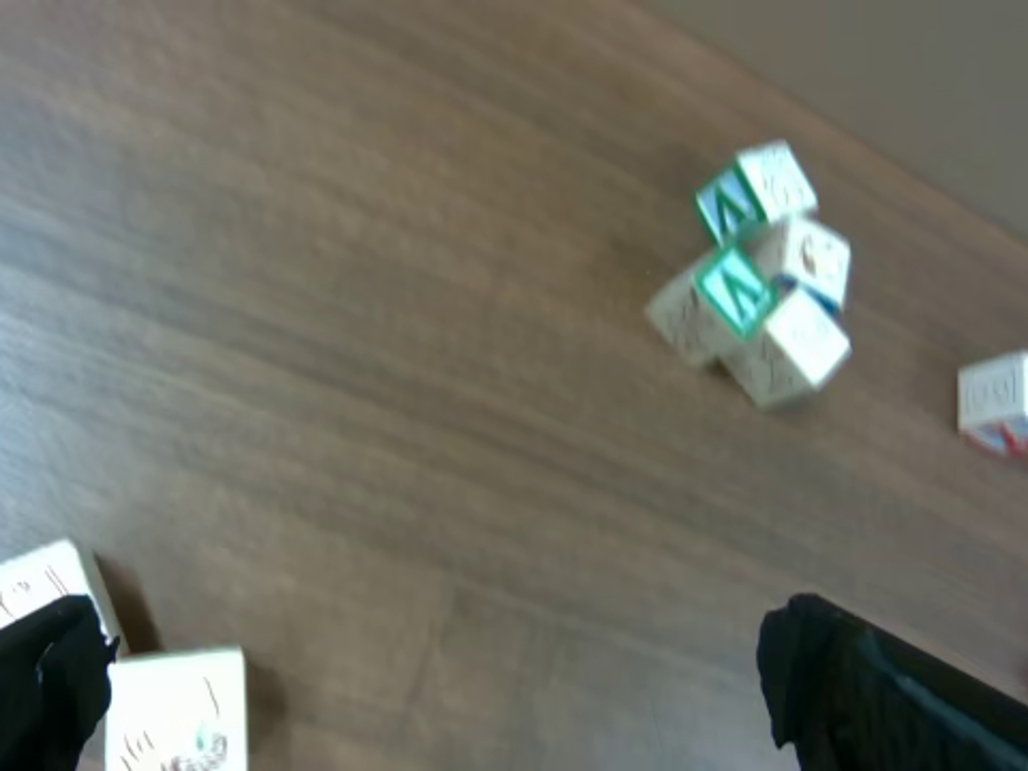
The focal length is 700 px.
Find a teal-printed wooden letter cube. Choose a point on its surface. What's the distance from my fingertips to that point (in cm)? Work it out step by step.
Where the fingertips would meet: at (437, 633), depth ≈ 9.5 cm
Teal-printed wooden letter cube: at (759, 191), depth ≈ 26.7 cm
Ahead = object depth - fingertip depth = 26.7 - 9.5 = 17.2 cm
Right of the fingertips ≈ 12.2 cm
Down from the fingertips ≈ -10.9 cm
Distance = √(ahead² + right² + down²) = √(17.2² + 12.2² + (-10.9)²) = 23.7 cm
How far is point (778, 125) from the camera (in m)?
0.325
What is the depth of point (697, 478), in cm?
25.4
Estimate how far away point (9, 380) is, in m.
0.194
